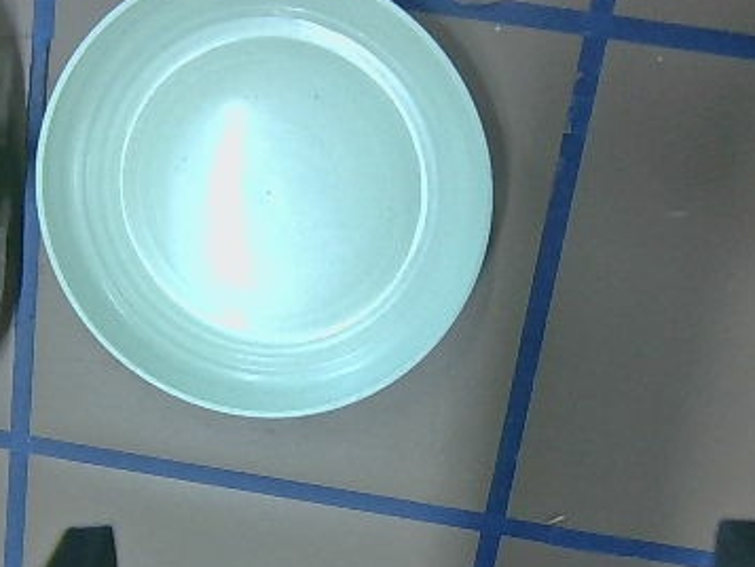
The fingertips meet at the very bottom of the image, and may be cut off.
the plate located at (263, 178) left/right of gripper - Left.
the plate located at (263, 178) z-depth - 43.9 cm.
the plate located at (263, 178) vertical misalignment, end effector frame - Up by 3.5 cm.
